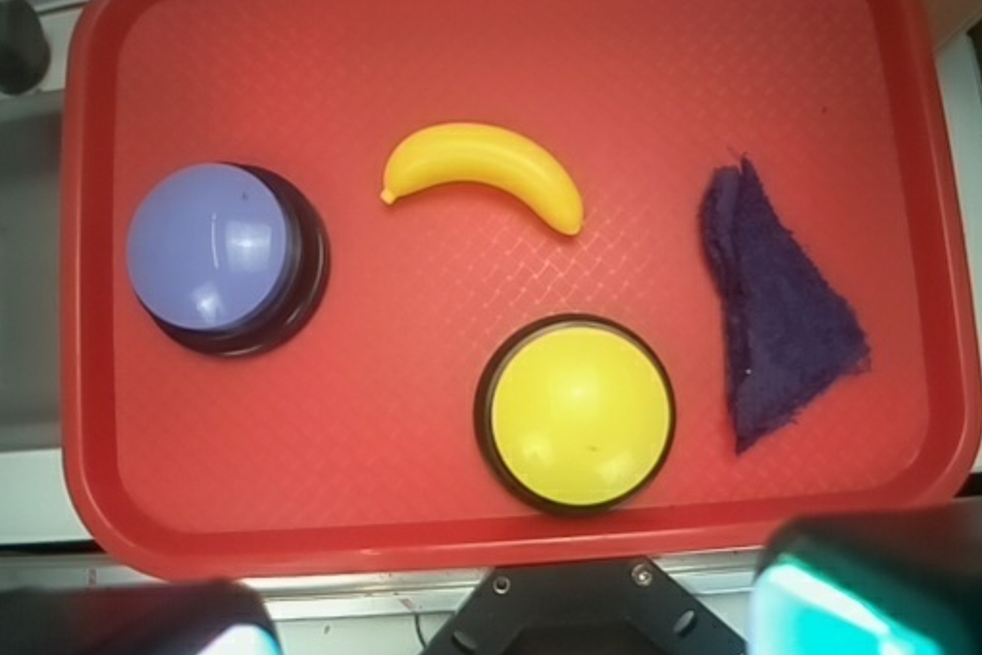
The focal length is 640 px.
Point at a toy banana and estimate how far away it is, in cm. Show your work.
Position in the image: (486, 170)
Edges: (392, 155), (578, 189)
Size in the image = √((578 - 392)² + (189 - 155)²) = 189 px
True size ≈ 8.1 cm
Distance = focal length × true size / size in the image = 640 × 8.1 / 189 = 27.4 cm
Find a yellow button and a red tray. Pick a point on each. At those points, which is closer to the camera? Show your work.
Yellow button: at (576, 413), depth ≈ 25.2 cm
Red tray: at (424, 52), depth ≈ 29.4 cm
Comparison: 25.2 < 29.4
Closer to the camera: yellow button
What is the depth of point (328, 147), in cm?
29.0
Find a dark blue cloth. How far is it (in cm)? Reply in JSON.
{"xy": [775, 311], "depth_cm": 27.5}
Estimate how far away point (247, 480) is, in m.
0.28
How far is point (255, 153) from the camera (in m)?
0.29
